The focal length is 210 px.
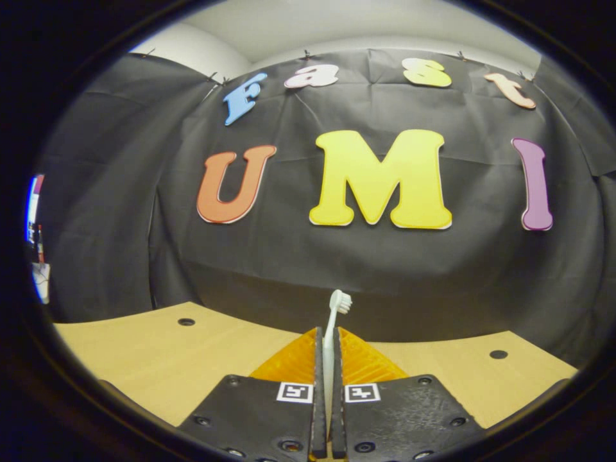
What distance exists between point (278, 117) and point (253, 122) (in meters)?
0.11

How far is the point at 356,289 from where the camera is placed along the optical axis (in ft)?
1.54

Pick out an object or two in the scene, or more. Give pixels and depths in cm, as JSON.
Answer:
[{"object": "toothbrush", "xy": [336, 306], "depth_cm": 16.5}]

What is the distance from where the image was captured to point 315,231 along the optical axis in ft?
1.74

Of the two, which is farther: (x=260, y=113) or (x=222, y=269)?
(x=260, y=113)

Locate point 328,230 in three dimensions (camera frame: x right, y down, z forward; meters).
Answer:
(0.051, -0.003, 0.520)

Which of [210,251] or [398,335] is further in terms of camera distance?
[210,251]

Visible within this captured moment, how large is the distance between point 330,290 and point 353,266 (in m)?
0.09

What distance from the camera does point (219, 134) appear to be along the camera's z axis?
0.77 meters

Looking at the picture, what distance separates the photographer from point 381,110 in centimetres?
51.5

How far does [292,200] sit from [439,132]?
487 millimetres

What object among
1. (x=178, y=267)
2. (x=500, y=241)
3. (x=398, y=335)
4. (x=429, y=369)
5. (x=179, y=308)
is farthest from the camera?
(x=178, y=267)

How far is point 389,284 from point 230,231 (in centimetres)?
49.7

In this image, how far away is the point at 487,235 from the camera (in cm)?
35.3

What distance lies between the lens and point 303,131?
0.60 meters

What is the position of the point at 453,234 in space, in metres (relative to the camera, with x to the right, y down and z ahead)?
(0.342, 0.007, 0.396)

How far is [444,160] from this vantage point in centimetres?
41.9

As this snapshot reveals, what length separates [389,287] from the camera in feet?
1.46
